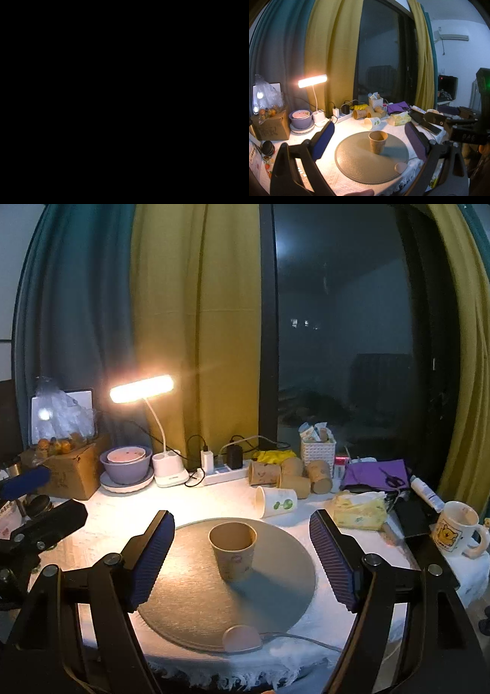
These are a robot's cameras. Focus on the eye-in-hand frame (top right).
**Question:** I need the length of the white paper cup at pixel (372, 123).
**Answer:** 99 mm.

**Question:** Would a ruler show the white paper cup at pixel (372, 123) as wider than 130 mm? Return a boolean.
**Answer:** False

